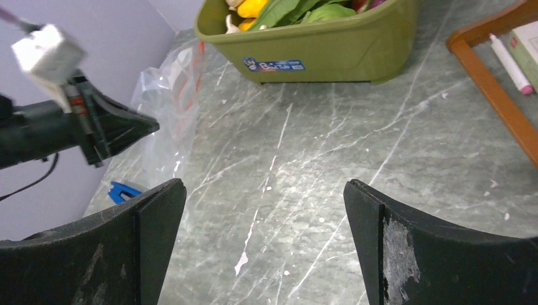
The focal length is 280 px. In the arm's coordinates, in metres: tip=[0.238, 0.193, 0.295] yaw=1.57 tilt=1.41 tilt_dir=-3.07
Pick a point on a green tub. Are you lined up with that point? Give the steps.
Green tub: at (353, 49)
Where the gripper would land if it went straight down: (363, 259)
Error right in the image ≈ 0.050 m, after correcting for the viewing angle (in raw pixels, the point is left of the landing spot)
Error up in the image ≈ 0.267 m
Image right, in the arm's axes = (cos(yaw), sin(yaw)) = (cos(1.57), sin(1.57)) = (0.001, 1.000)
Image up, in the arm's axes = (-sin(yaw), cos(yaw)) = (-1.000, 0.001)
Move = error right · image right + error up · image up = 0.050 · (0.001, 1.000) + 0.267 · (-1.000, 0.001) = (-0.267, 0.050) m
Target = tip + move = (0.238, 0.193) + (-0.267, 0.050) = (-0.029, 0.243) m
Length of the move = √((-0.267)² + 0.050²) = 0.272 m
Lined up (within 0.02 m)? 0.272 ≥ 0.02, so no
